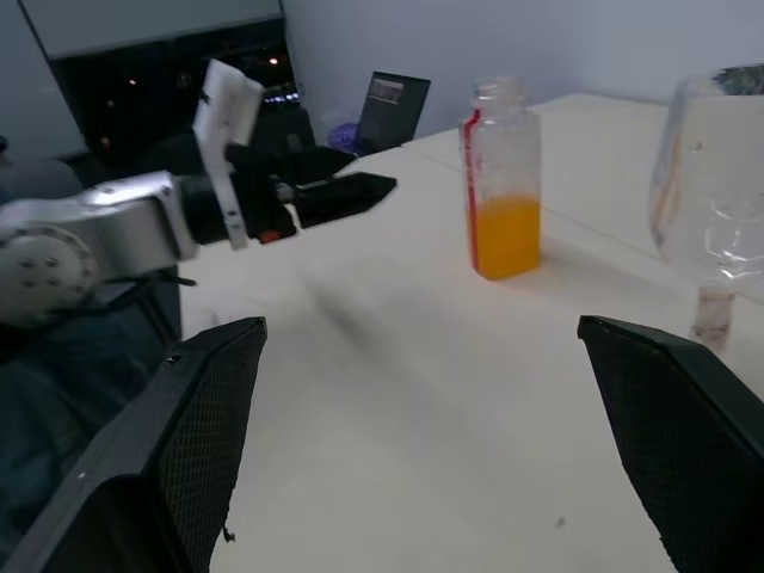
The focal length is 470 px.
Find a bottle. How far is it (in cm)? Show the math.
Position in the image: (503, 131)
Opposite edges: (500, 79), (500, 278)
Apparent size = 278 - 79 = 199 px
True size ~ 15.8 cm
Distance = focal length * true size / apparent size = 470 * 15.8 / 199 = 37.3 cm
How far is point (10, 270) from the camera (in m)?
0.254
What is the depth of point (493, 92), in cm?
33.2
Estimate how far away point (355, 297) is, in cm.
41.9
